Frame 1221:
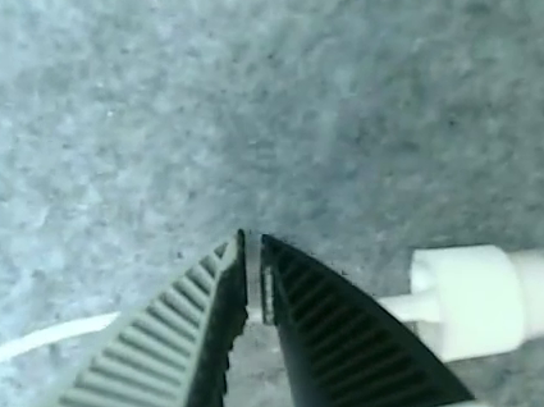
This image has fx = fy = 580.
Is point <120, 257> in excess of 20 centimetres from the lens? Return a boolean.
false

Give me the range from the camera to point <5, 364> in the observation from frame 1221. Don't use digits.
fifteen centimetres

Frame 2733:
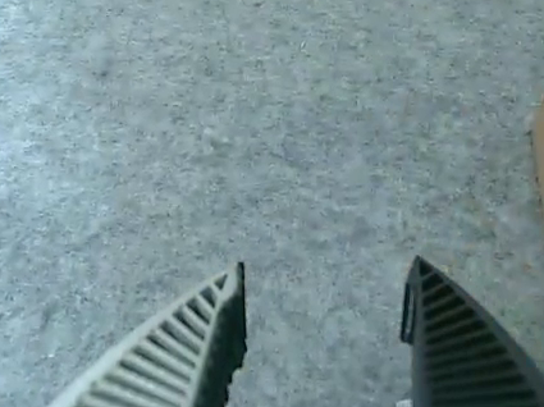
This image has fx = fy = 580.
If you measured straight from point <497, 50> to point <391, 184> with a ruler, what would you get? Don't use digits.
thirteen centimetres

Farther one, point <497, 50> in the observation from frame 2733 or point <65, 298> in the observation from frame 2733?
point <497, 50> in the observation from frame 2733

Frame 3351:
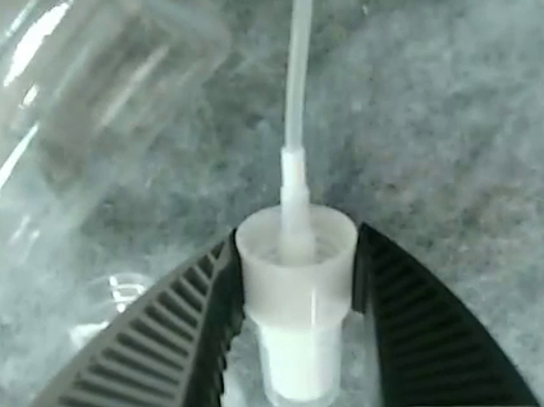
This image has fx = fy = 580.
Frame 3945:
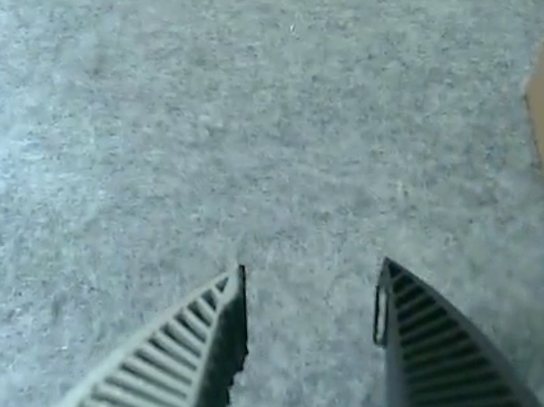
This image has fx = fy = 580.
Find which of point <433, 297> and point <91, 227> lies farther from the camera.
point <91, 227>

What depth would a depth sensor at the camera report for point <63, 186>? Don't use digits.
twenty-six centimetres

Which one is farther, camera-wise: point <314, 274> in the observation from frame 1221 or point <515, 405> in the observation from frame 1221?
point <515, 405> in the observation from frame 1221

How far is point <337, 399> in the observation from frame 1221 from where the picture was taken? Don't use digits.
nine centimetres

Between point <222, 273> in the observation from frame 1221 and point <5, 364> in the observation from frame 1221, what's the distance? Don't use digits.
seven centimetres

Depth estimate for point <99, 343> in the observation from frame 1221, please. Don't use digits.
ten centimetres

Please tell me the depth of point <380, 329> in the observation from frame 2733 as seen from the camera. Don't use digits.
twenty-four centimetres

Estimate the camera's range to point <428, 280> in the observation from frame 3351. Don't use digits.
eleven centimetres

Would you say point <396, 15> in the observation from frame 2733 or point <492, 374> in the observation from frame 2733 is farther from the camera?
point <396, 15> in the observation from frame 2733

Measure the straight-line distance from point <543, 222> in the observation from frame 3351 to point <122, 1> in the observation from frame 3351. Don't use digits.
ten centimetres

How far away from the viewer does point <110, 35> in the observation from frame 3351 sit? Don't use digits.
eleven centimetres

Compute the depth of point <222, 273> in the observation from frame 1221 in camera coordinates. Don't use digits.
twelve centimetres

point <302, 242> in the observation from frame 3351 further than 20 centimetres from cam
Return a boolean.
false

